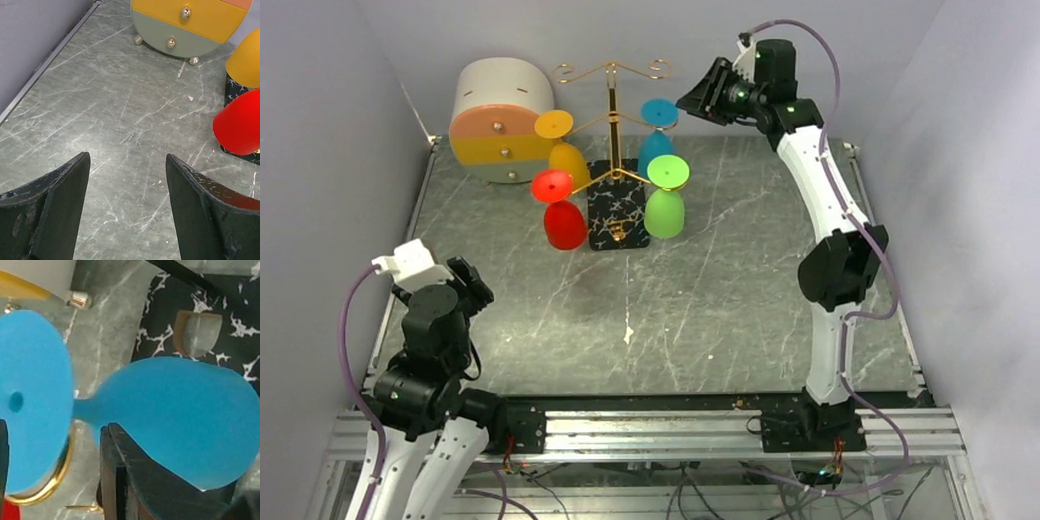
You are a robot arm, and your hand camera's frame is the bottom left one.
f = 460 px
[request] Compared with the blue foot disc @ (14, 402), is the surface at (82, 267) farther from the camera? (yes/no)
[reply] Yes
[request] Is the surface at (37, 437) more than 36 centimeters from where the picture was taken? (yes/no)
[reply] No
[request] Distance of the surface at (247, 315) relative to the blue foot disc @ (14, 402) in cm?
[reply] About 29.4 centimeters
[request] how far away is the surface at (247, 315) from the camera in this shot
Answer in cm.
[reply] About 42.8 centimeters
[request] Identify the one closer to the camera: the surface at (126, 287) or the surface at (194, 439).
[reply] The surface at (194, 439)
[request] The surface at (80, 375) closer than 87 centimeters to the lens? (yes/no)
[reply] Yes
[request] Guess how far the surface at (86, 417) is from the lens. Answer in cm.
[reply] About 22.5 centimeters
